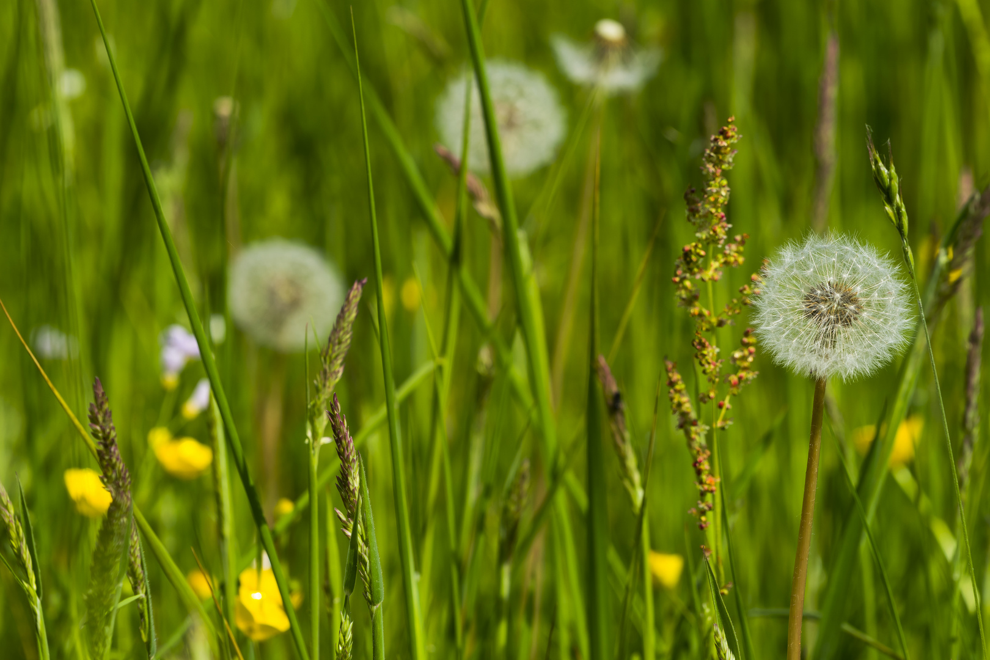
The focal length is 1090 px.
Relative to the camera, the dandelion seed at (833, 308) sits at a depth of 320 mm.
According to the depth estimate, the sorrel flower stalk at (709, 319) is 309 mm from the camera.
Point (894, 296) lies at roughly 317 mm from the camera.
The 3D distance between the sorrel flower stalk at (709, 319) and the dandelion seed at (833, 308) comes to 40 mm.
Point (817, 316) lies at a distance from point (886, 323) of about 20 mm.
